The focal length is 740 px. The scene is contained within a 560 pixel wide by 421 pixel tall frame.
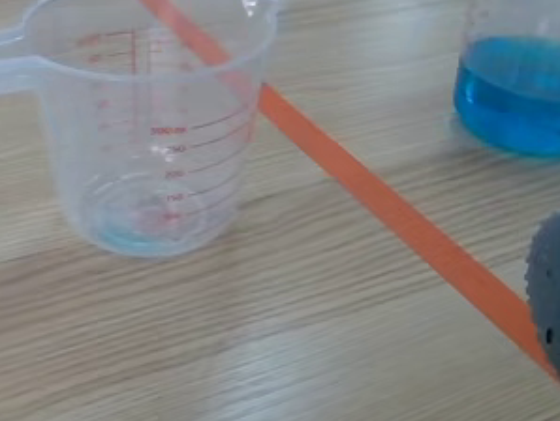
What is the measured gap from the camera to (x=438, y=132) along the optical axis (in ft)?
1.33

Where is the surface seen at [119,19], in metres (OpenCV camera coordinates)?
(-0.066, -0.078, 0.300)

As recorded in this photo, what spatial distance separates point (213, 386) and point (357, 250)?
3.80 inches

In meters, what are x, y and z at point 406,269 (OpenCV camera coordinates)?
(0.050, 0.024, 0.309)

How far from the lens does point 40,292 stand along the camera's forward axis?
27.3 centimetres

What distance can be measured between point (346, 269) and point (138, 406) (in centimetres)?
10.8

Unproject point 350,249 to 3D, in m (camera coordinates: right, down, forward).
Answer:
(0.028, 0.016, 0.316)

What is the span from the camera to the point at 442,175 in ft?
1.22

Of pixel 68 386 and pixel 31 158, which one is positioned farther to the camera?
pixel 31 158

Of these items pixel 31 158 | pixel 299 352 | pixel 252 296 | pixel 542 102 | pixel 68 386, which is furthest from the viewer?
pixel 542 102

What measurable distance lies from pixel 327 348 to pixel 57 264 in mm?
111

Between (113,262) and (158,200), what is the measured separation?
4.1 cm

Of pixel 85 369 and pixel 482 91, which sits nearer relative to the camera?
pixel 85 369

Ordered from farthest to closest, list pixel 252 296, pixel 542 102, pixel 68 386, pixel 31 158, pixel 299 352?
pixel 542 102 → pixel 31 158 → pixel 252 296 → pixel 299 352 → pixel 68 386

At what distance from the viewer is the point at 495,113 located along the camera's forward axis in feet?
1.25

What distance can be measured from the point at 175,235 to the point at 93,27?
0.299 ft

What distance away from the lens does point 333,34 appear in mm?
497

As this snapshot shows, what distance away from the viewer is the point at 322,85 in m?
0.44

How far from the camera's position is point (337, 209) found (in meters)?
0.34

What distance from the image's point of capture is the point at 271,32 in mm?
264

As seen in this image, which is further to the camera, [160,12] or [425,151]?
[425,151]

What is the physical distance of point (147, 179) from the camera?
262 millimetres

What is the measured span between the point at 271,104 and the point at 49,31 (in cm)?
15.9
